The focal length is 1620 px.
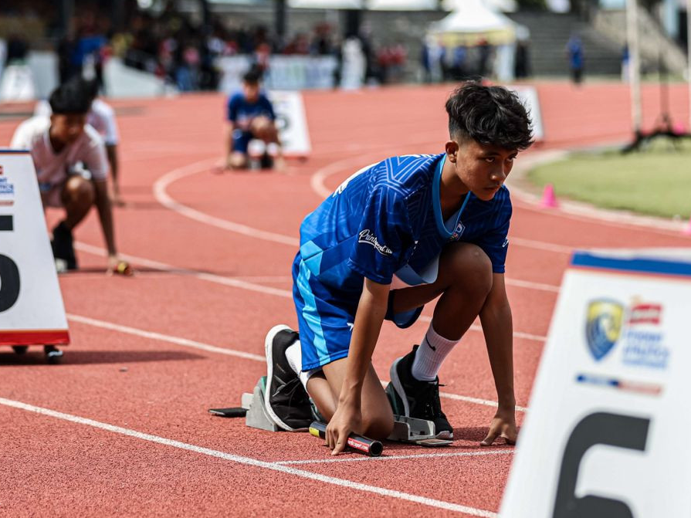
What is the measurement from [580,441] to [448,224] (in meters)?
2.43

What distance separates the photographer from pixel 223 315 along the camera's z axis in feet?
31.7

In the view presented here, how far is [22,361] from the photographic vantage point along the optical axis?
807 cm

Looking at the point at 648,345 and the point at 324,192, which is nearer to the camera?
the point at 648,345

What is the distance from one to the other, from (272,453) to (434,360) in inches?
28.1

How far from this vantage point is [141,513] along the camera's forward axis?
16.6 feet

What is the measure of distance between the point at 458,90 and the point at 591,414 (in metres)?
2.10

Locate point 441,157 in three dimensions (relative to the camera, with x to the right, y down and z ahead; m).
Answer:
(0.33, -0.35, 5.59)

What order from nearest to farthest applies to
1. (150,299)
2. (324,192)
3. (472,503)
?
(472,503)
(150,299)
(324,192)

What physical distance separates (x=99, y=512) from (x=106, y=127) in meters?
9.11

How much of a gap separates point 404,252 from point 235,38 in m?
42.4

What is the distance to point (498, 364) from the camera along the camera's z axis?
5805 millimetres

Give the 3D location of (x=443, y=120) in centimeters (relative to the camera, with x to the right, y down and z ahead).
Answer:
(200, -284, 3308)

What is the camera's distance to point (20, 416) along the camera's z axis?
22.1 feet

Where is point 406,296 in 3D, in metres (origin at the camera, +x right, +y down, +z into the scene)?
(0.23, 0.14, 6.06)

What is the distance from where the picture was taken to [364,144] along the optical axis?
26252 millimetres

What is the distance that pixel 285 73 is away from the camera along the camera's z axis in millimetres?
45909

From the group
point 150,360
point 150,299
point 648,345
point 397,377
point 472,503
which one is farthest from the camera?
point 150,299

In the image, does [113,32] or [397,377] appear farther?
[113,32]

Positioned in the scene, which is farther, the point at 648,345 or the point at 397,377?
the point at 397,377

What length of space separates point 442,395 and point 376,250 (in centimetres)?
190

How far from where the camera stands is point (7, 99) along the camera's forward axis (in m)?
35.3

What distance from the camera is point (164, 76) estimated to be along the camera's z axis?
41774mm
